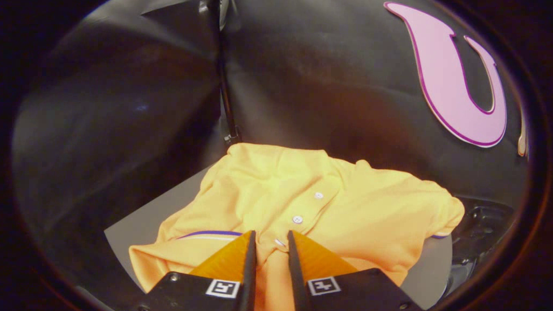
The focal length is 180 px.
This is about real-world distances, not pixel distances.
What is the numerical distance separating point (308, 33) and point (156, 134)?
30.7cm

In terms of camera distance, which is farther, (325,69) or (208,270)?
(325,69)

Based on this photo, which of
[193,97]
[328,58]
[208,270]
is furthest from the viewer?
[193,97]

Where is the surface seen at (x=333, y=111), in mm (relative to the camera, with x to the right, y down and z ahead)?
(81, -72, 234)

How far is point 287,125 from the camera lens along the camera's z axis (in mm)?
283

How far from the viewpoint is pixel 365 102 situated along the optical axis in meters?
0.204

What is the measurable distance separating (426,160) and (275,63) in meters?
0.280

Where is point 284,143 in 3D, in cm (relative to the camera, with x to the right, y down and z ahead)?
(1.4, -2.3, 30.1)

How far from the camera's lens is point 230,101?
0.311 m

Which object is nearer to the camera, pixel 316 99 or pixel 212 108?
pixel 316 99

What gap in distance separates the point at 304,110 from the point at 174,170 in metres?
0.272

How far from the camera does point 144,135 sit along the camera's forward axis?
24.3cm

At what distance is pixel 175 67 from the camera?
0.789ft

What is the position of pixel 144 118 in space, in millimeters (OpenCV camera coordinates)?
(-224, -77, 235)

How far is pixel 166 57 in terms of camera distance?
0.217 meters

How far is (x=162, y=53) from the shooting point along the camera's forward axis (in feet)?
0.676

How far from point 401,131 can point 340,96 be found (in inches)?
3.97

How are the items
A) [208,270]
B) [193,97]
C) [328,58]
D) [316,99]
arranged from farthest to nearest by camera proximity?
1. [193,97]
2. [316,99]
3. [328,58]
4. [208,270]

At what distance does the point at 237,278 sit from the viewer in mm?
65

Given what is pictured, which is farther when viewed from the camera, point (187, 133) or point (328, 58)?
point (187, 133)

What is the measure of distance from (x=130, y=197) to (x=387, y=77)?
0.469 meters

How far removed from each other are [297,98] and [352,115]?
3.34 inches

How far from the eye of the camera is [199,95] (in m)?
0.300
